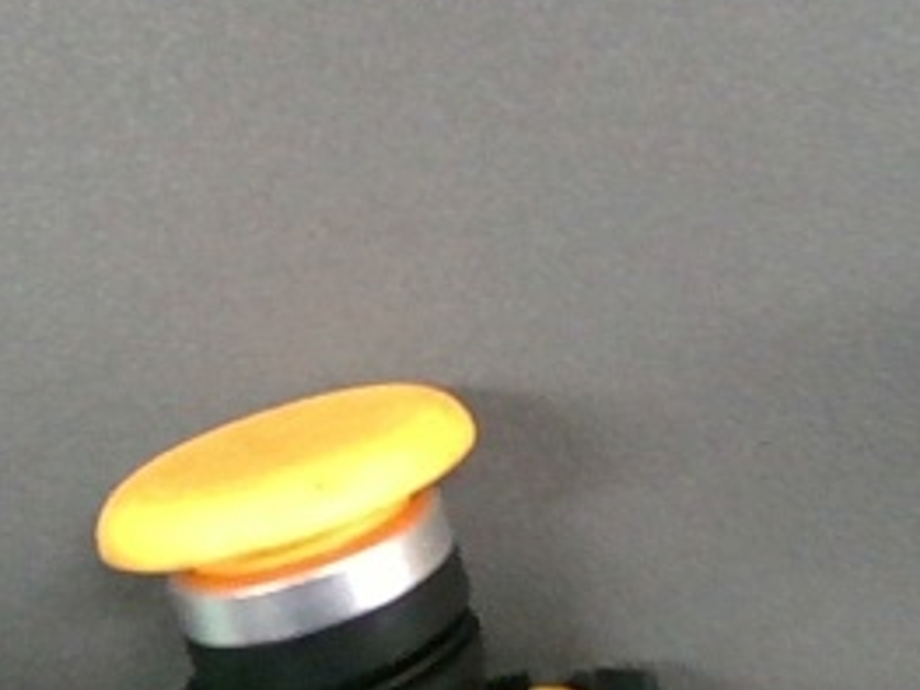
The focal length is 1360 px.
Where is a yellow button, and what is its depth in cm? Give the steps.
Position in the image: (306, 478)
Opposite edges: (100, 543), (472, 432)
Apparent size = √((472 - 100)² + (543 - 432)²) = 388 px
Actual size ≈ 3.9 cm
Depth = focal length · actual size / apparent size = 1360 · 3.9 / 388 = 13.7 cm
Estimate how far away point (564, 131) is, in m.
0.155
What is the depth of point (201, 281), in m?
0.159
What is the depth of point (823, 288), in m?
0.156
